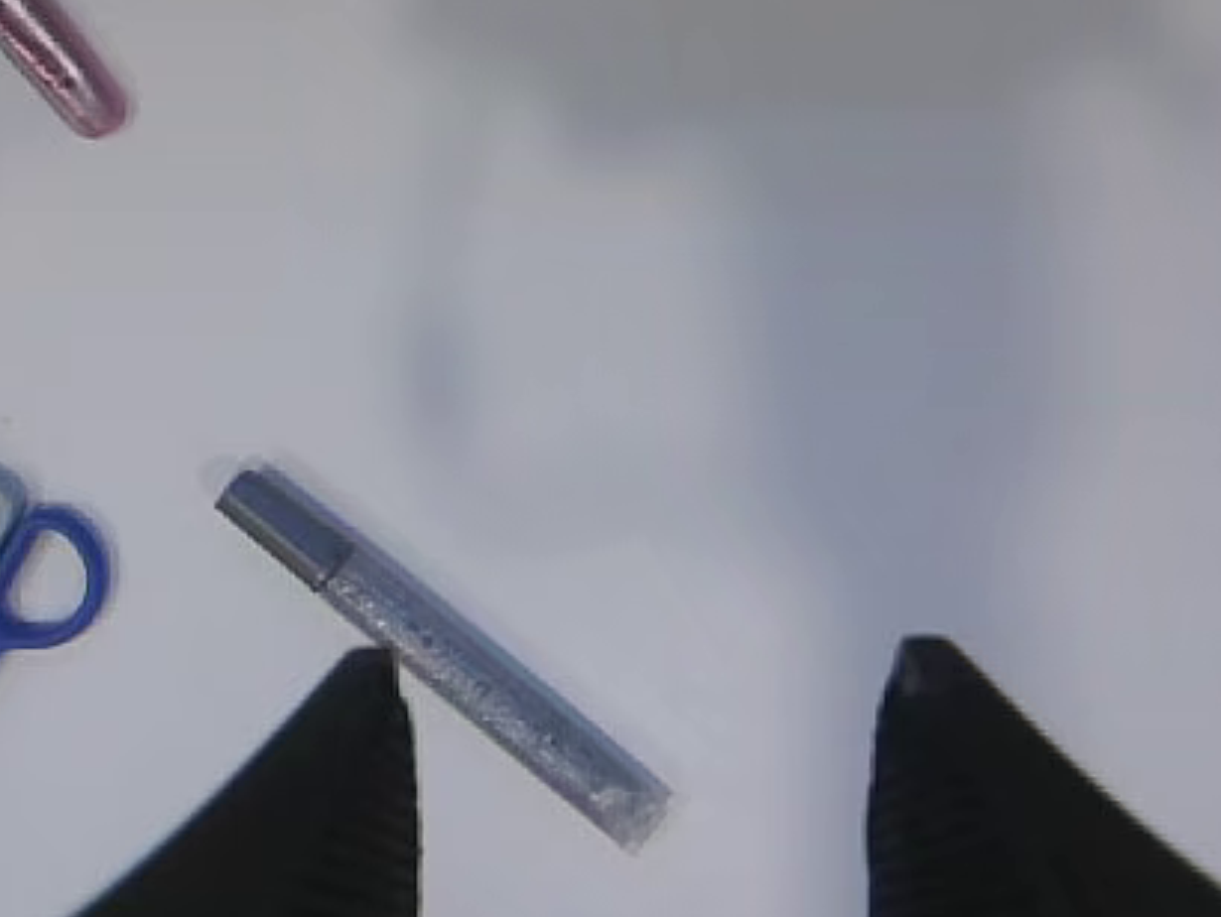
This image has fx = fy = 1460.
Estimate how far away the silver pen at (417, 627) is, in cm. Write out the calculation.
Actual size ~ 13.0 cm
Edge pixels: (237, 479), (657, 826)
Apparent size = sqrt((657 - 237)**2 + (826 - 479)**2) = 545 px
Distance from the camera = focal length * actual size / apparent size = 1460 * 13.0 / 545 = 34.8 cm
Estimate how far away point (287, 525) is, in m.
0.35
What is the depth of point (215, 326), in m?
0.36
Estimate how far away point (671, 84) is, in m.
0.35
